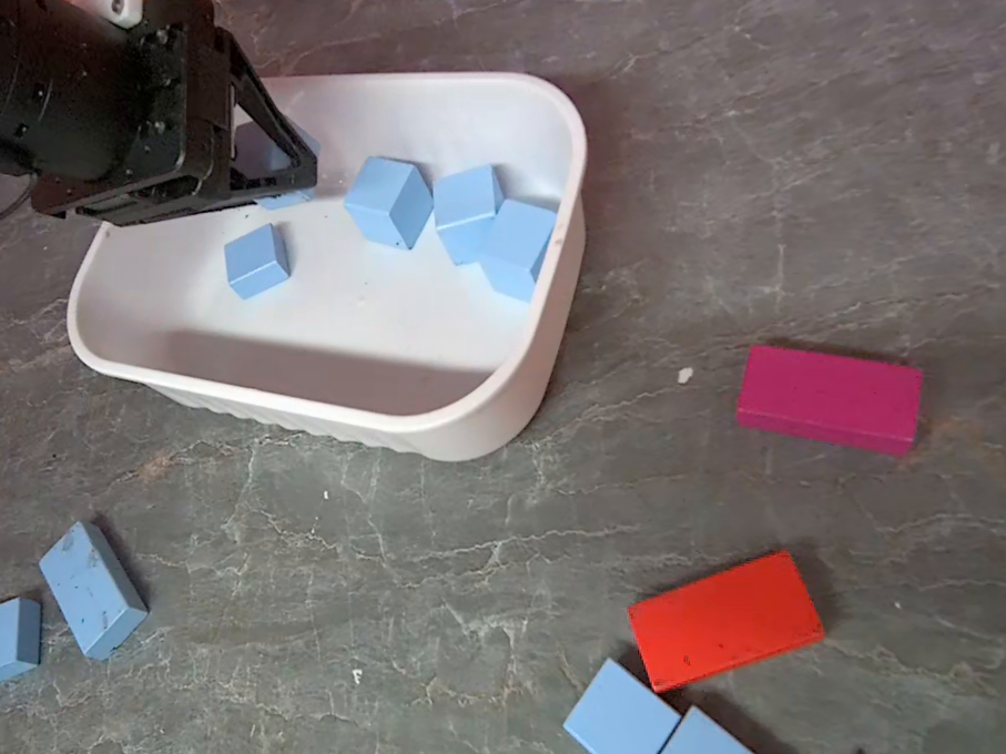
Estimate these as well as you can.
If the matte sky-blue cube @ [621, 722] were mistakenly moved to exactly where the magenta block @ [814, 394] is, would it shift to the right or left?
right
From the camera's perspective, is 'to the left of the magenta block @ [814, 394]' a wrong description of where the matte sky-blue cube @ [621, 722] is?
no
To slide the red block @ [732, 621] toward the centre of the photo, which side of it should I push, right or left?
right
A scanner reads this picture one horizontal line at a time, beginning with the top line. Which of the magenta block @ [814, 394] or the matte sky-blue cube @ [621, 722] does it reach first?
the magenta block
